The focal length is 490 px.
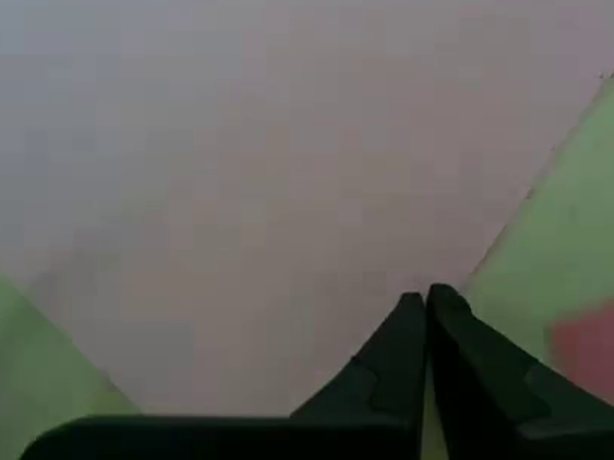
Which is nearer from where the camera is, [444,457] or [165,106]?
[444,457]

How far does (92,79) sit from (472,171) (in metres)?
0.107

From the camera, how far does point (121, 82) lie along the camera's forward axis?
0.462 ft

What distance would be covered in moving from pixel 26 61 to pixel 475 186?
13.3 centimetres

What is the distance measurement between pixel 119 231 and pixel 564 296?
108mm

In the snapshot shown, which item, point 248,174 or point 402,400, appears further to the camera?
point 248,174

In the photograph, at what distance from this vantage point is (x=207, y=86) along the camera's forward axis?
13.3 centimetres

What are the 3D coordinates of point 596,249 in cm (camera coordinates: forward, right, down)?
(9.6, 6.1, 0.4)

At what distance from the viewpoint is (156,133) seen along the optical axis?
0.134m

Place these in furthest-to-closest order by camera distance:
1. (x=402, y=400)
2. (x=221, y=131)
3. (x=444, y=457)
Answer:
(x=221, y=131) > (x=444, y=457) > (x=402, y=400)

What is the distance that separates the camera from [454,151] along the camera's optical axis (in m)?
0.110

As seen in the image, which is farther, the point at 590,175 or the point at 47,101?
the point at 47,101

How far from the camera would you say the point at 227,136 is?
0.128 m

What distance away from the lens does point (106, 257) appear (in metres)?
0.130

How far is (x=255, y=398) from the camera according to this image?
111mm

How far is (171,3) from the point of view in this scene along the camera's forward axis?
0.466 feet

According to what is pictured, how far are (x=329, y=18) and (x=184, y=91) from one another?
0.140ft

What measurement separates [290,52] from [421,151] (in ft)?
0.145

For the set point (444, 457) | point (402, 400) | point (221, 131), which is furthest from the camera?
point (221, 131)

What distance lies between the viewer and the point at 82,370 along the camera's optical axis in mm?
125

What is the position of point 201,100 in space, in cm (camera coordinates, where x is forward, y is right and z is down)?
(13.2, -2.7, -3.4)

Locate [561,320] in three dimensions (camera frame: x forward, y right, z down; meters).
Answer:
(0.096, 0.053, 0.019)

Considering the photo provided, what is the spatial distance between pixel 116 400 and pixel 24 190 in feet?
0.208
